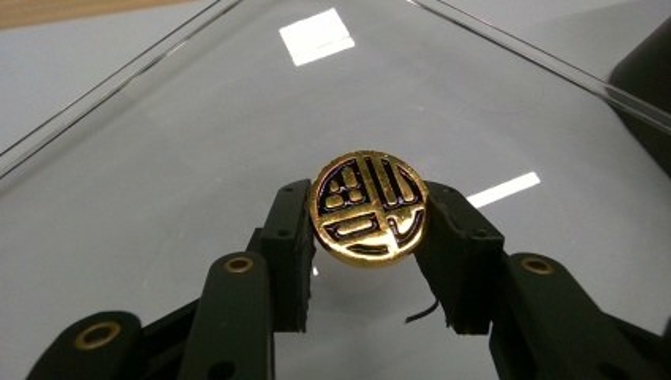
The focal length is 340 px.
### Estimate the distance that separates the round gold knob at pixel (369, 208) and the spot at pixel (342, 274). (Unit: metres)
0.061

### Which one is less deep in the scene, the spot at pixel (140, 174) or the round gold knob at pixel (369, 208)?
round gold knob at pixel (369, 208)

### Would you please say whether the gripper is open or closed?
Closed on a round gold object

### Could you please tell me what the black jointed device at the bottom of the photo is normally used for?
It is a gripper, used for grasping and moving objects.

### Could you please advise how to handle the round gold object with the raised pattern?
Hold it gently by its rim

